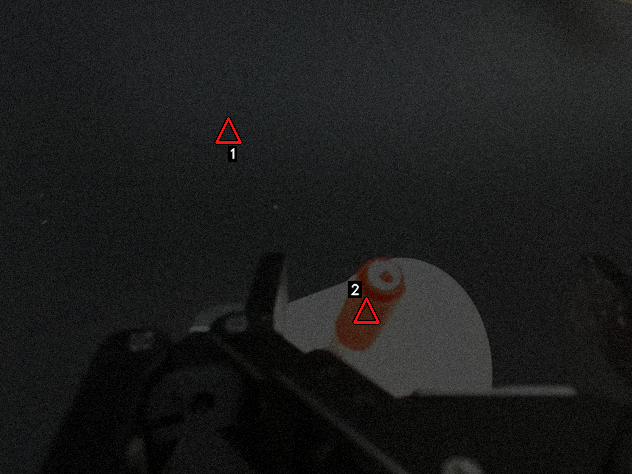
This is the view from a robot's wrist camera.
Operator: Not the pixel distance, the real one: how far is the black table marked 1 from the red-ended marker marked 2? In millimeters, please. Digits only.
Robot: 163
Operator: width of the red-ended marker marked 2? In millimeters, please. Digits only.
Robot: 17
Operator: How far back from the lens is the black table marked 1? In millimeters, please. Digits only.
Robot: 310
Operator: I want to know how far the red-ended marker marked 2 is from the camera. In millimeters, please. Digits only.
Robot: 189
